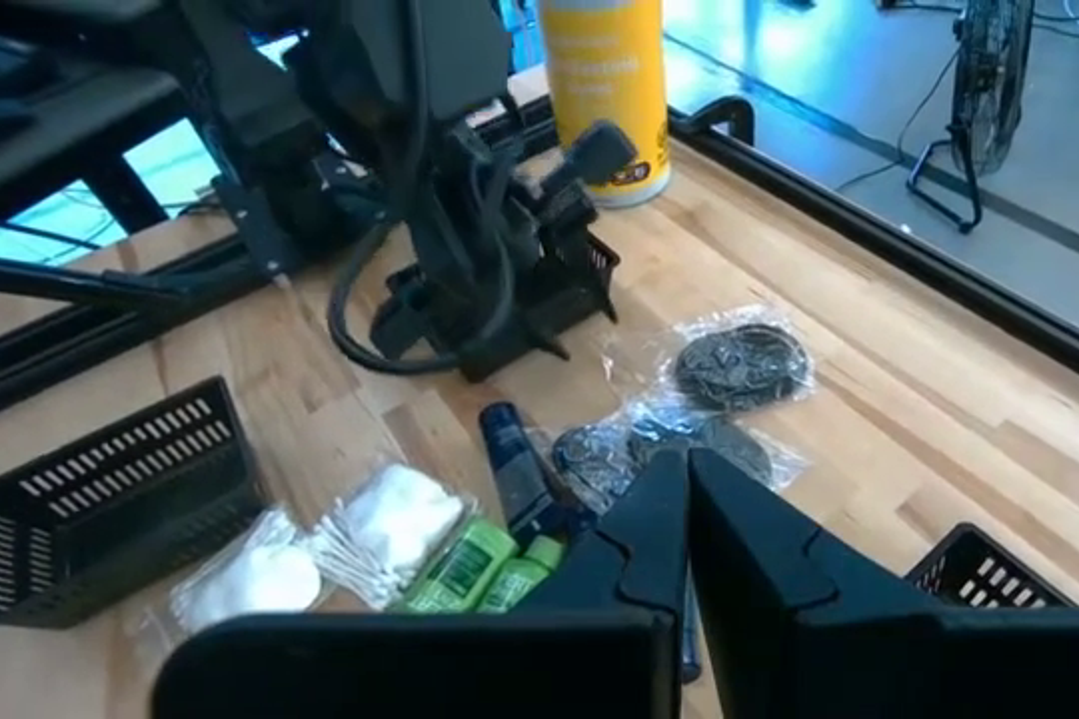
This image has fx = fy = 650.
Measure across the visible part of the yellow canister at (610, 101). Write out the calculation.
Real size ≈ 9.8 cm
Opposite edges: (553, 105), (663, 98)
Apparent size = √((663 - 553)² + (105 - 98)²) = 110 px
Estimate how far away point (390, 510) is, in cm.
41.3
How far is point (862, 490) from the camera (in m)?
0.42
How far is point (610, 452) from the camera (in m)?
0.42
